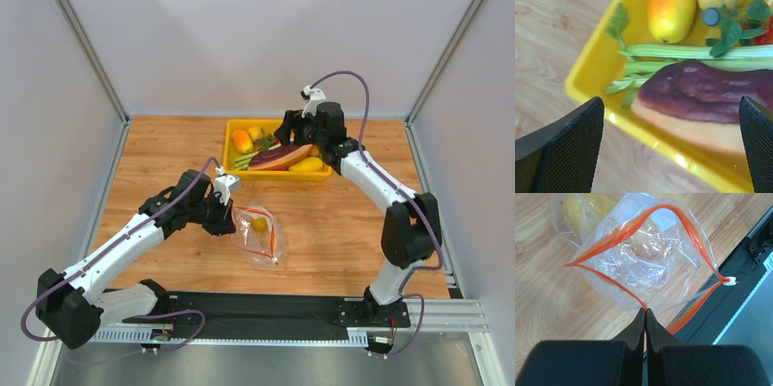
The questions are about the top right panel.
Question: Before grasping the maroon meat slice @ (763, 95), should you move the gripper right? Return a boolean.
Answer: True

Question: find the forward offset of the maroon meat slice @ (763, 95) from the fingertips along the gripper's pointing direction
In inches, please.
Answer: Approximately 2.8 in

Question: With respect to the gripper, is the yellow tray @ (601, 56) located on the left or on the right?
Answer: Left

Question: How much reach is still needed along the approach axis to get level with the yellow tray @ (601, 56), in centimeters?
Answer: Approximately 17.6 cm

